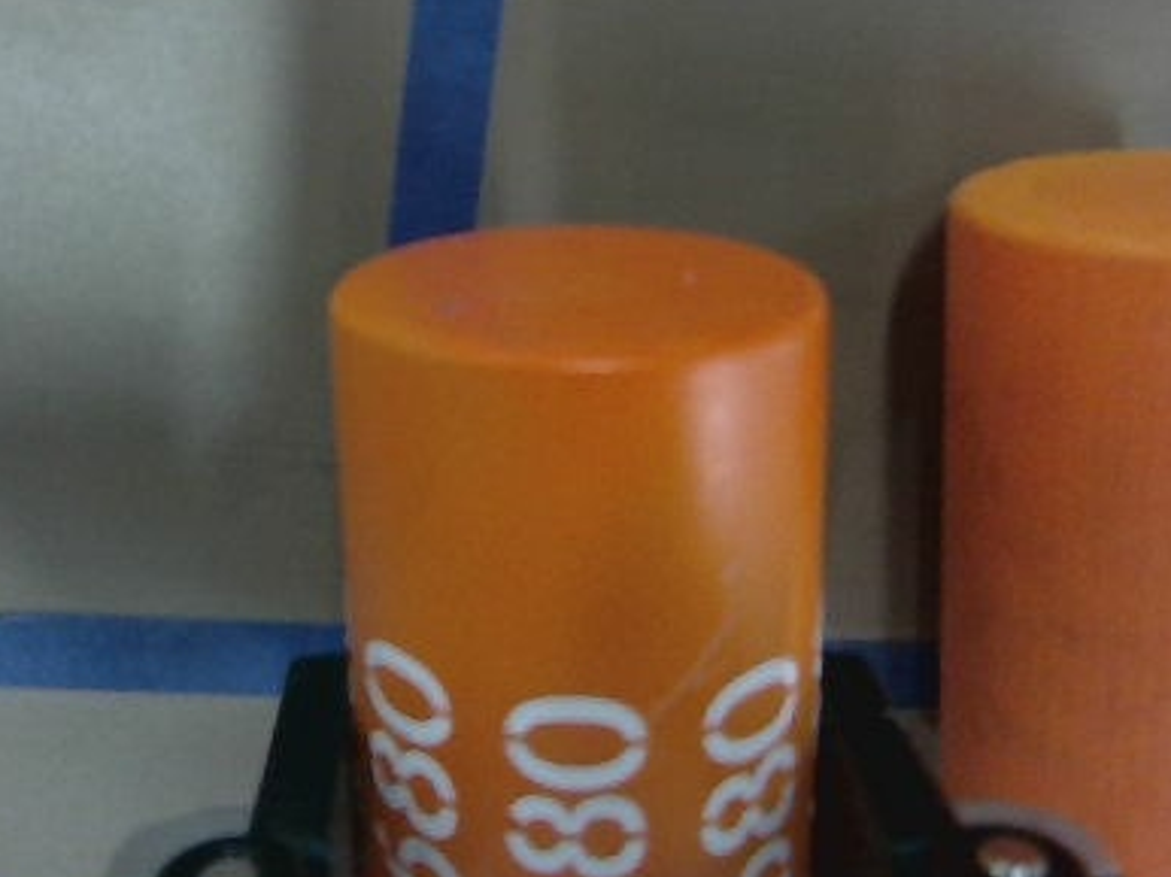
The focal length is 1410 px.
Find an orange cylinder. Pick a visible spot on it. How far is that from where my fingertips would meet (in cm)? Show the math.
Where the fingertips would meet: pixel (572, 734), depth ~ 16.0 cm
Orange cylinder: pixel (580, 414), depth ~ 11.3 cm
Ahead = object depth - fingertip depth = 11.3 - 16.0 = -4.7 cm
Right of the fingertips ~ -0.3 cm
Down from the fingertips ~ -4.3 cm
Straight-line distance = sqrt(ahead**2 + right**2 + down**2) = sqrt((-4.7)**2 + (-0.3)**2 + (-4.3)**2) = 6.4 cm
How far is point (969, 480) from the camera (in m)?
0.16
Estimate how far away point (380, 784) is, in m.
0.13
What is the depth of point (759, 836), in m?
0.13
